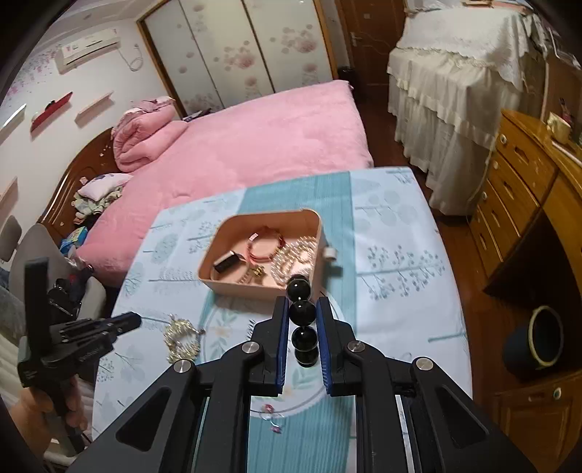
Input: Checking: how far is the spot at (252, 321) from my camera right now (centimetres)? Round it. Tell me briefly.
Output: Measured from the camera, the spot at (252, 321) is 29 centimetres away.
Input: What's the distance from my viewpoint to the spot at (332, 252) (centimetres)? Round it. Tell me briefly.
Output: The spot at (332, 252) sits 29 centimetres from the camera.
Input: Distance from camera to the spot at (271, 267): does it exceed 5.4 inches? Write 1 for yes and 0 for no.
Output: 1
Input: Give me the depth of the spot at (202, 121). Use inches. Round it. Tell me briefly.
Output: The spot at (202, 121) has a depth from the camera of 66 inches.
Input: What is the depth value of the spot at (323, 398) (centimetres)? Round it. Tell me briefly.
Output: Measured from the camera, the spot at (323, 398) is 21 centimetres away.
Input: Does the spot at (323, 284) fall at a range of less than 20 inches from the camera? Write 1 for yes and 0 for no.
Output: 1
